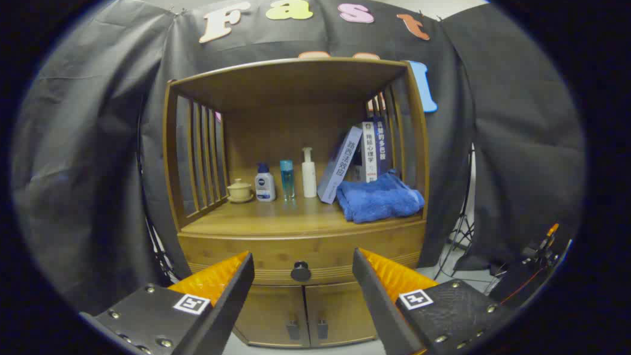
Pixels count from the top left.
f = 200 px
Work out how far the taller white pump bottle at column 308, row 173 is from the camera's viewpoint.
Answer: 25.1 in
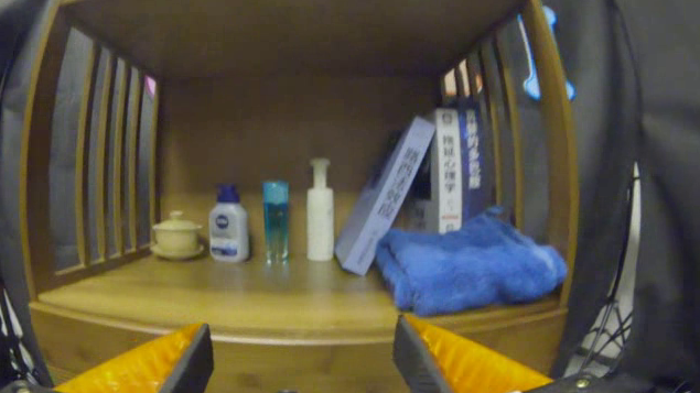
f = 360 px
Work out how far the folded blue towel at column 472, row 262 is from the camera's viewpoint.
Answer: 12.1 in
